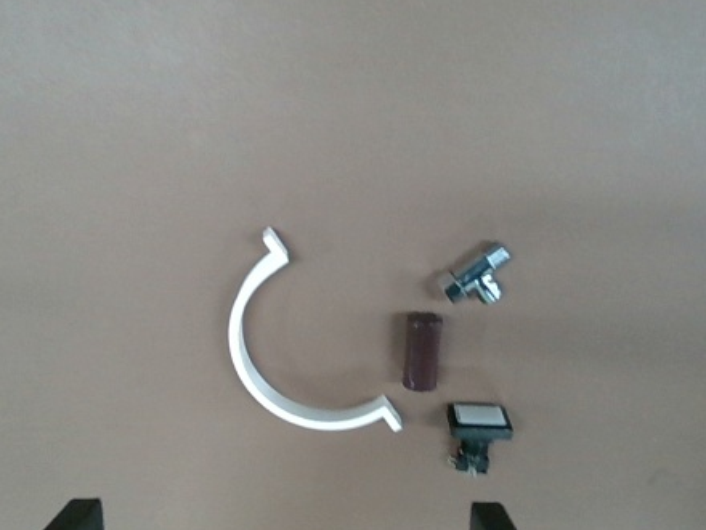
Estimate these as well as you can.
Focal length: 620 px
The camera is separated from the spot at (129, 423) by 542 millimeters.
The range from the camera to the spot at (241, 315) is 504 millimeters.
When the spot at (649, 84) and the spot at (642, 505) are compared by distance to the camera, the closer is the spot at (649, 84).
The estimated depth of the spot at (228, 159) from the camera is 491 millimeters.
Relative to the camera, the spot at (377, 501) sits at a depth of 564 millimeters.
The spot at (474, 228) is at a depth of 508 millimeters.
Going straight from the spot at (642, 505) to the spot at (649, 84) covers 370 millimeters.
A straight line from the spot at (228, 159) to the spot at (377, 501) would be 333 millimeters long.
